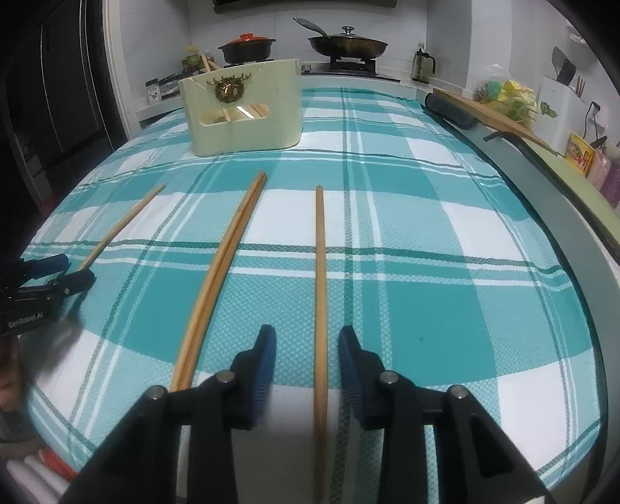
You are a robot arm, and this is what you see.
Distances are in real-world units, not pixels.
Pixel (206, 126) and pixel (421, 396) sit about 35.0 centimeters from each other.
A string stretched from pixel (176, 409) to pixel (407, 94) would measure 85.1 centimeters.
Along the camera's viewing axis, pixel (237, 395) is 7.2 centimeters out.
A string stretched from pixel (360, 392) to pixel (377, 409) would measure 1.0 centimeters.
